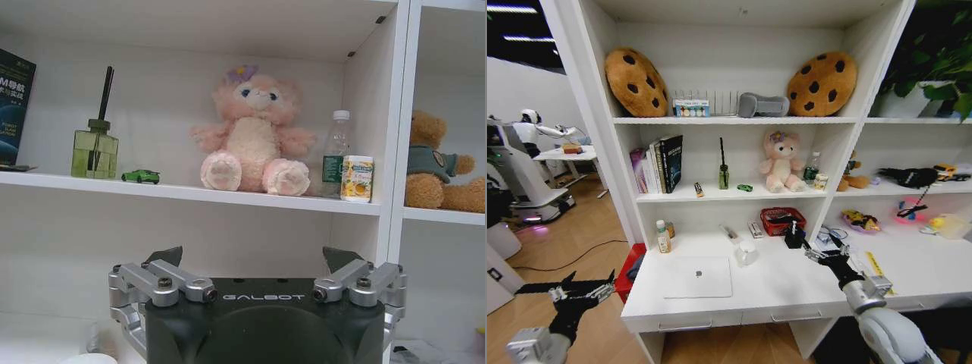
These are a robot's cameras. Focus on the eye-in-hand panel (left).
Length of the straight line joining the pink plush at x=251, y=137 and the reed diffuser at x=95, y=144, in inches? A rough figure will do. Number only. 12
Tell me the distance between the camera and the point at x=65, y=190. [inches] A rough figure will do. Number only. 27
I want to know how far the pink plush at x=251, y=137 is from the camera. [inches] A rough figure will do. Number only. 23
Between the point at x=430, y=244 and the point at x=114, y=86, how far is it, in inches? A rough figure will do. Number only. 33
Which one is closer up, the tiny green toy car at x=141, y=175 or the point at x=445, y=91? tiny green toy car at x=141, y=175
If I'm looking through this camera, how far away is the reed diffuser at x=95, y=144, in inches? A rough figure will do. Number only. 22
